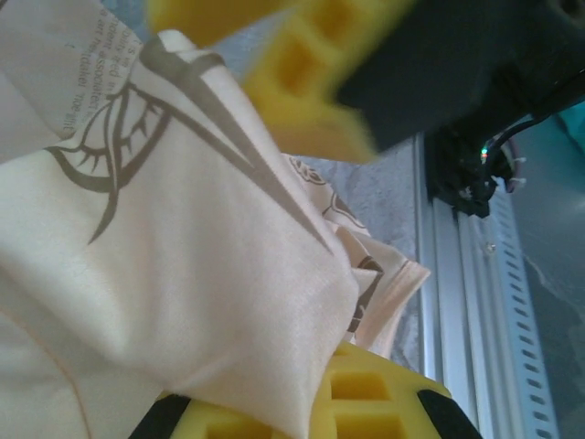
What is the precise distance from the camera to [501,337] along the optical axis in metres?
0.268

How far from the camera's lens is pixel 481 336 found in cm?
25.8

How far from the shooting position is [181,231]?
62 mm

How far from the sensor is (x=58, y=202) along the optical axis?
70 mm

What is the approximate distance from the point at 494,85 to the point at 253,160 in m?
0.312

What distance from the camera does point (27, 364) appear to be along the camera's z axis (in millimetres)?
115

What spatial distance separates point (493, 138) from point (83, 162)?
380 millimetres

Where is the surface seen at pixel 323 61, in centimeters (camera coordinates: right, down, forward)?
(0.5, -2.9, 6.6)

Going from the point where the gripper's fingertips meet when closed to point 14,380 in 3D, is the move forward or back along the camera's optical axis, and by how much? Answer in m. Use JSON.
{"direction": "forward", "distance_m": 0.022}

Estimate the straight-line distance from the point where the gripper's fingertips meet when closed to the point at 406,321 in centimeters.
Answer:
15.5

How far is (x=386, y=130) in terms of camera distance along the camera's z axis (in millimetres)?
81

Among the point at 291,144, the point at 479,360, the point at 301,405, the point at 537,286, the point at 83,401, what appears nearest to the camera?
the point at 301,405

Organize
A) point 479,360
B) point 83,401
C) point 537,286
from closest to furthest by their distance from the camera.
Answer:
point 83,401 < point 479,360 < point 537,286

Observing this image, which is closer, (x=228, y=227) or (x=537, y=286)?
(x=228, y=227)

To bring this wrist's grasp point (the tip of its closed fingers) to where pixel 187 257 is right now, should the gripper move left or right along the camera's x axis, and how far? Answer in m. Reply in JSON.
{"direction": "left", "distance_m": 0.020}

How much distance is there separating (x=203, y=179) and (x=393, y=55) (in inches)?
1.52

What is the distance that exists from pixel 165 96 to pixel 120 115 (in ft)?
0.043

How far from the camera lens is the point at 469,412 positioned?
0.223 m

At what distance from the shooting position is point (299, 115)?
0.071 m

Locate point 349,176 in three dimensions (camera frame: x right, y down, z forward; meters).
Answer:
(0.038, -0.031, 0.258)

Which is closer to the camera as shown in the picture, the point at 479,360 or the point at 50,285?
the point at 50,285

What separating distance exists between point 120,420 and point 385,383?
0.101 metres

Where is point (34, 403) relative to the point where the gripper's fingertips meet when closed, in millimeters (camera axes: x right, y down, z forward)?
(-88, 26, 25)

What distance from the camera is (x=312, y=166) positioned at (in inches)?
9.56

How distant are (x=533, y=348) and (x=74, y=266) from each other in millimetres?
329

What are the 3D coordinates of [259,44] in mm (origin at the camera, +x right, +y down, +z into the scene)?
(-29, -134, 272)
